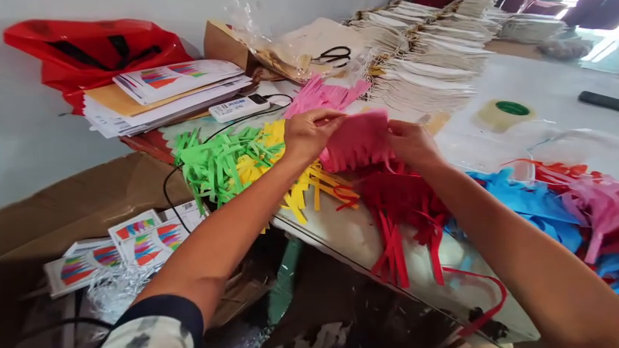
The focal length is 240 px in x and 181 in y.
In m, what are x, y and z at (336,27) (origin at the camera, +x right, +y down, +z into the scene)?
(0.096, -0.681, 0.750)

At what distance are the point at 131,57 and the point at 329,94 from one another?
524 millimetres

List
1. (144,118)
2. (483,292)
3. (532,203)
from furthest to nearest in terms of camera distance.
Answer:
1. (144,118)
2. (532,203)
3. (483,292)

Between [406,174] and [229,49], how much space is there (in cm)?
59.7

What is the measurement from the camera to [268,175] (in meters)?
0.32

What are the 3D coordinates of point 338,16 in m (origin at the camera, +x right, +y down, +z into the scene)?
(0.167, -1.185, 1.197)

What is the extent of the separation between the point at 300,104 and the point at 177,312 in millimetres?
543

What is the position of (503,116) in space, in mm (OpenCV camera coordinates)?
(500, -200, 599)

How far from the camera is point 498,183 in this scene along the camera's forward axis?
422 millimetres

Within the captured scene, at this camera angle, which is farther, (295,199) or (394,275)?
(295,199)

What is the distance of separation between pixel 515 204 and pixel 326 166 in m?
0.32

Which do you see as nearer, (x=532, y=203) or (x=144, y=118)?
(x=532, y=203)

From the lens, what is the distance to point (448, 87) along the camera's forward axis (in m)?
0.55

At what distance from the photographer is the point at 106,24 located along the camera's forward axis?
445 millimetres

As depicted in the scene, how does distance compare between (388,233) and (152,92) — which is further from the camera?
(152,92)

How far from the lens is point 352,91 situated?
2.137 feet

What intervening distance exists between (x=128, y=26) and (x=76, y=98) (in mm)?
248

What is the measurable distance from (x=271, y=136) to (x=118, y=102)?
1.179ft

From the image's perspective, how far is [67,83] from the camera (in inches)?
20.28

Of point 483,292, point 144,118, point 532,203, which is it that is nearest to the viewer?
point 483,292

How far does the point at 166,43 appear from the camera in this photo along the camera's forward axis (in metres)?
0.58

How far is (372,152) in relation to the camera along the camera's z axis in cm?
43.0

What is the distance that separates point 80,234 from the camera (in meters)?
0.84
